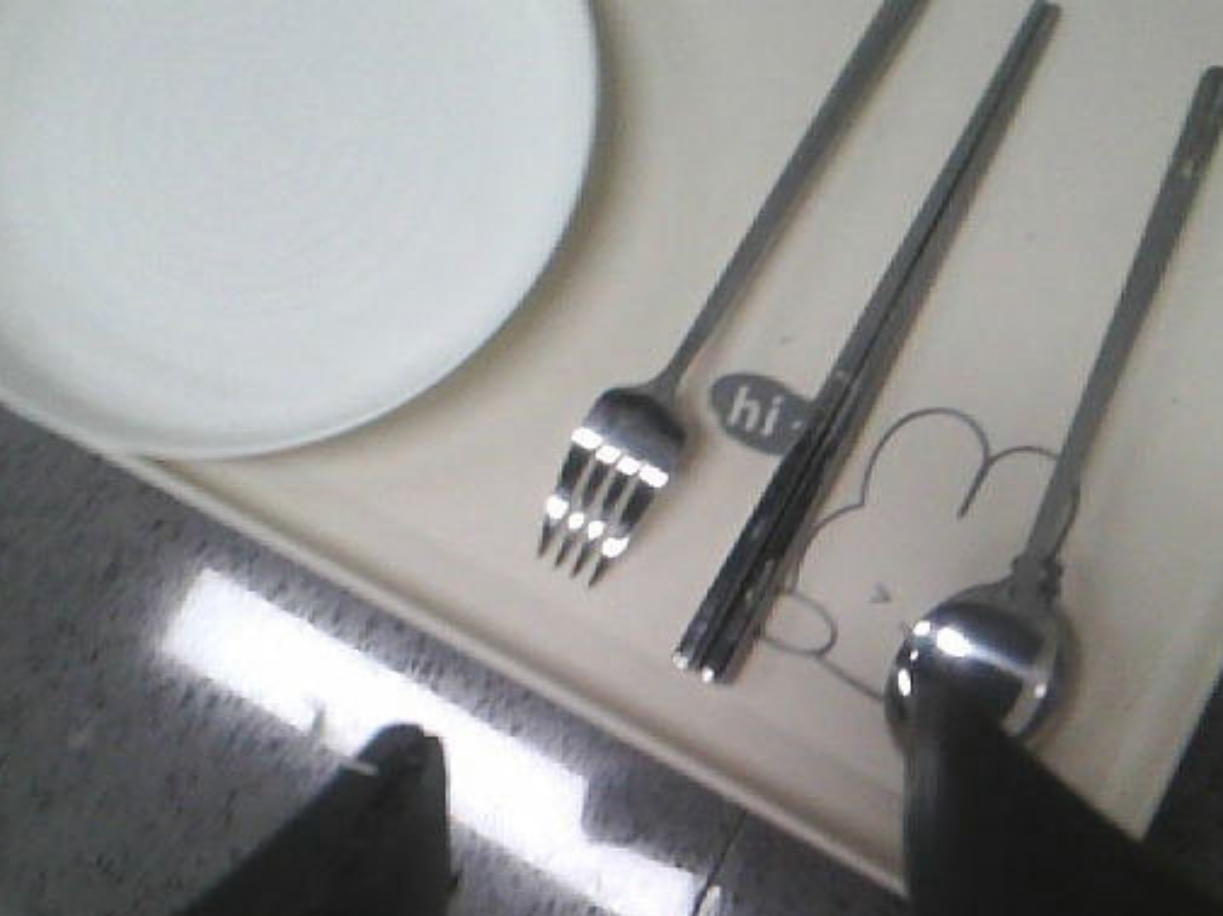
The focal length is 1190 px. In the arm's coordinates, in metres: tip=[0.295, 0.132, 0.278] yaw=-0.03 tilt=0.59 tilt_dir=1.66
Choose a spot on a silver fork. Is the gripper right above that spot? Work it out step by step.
Silver fork: pixel (628, 442)
Going straight down, the gripper lands at: (746, 771)
Gap right in the image ≈ -0.024 m
Gap up in the image ≈ 0.074 m
Image right, in the arm's axes = (cos(yaw), sin(yaw)) = (cos(-0.03), sin(-0.03)) = (1.000, -0.030)
Image up, in the arm's axes = (-sin(yaw), cos(yaw)) = (0.030, 1.000)
Move = gap right × image right + gap up × image up = -0.024 × (1.000, -0.030) + 0.074 × (0.030, 1.000) = (-0.022, 0.075) m
New position = tip + move = (0.295, 0.132) + (-0.022, 0.075) = (0.273, 0.207) m
Distance to move = √((-0.022)² + 0.075²) = 0.078 m
Lined up (within 0.02 m)? 0.078 ≥ 0.02, so no
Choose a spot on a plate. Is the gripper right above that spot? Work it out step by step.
Plate: pixel (236, 178)
Going straight down, the gripper lands at: (746, 771)
Gap right in the image ≈ -0.125 m
Gap up in the image ≈ 0.150 m
Image right, in the arm's axes = (cos(yaw), sin(yaw)) = (cos(-0.03), sin(-0.03)) = (1.000, -0.030)
Image up, in the arm's axes = (-sin(yaw), cos(yaw)) = (0.030, 1.000)
Move = gap right × image right + gap up × image up = -0.125 × (1.000, -0.030) + 0.150 × (0.030, 1.000) = (-0.120, 0.154) m
New position = tip + move = (0.295, 0.132) + (-0.120, 0.154) = (0.175, 0.286) m
Distance to move = √((-0.120)² + 0.154²) = 0.195 m
Lined up (within 0.02 m)? 0.195 ≥ 0.02, so no
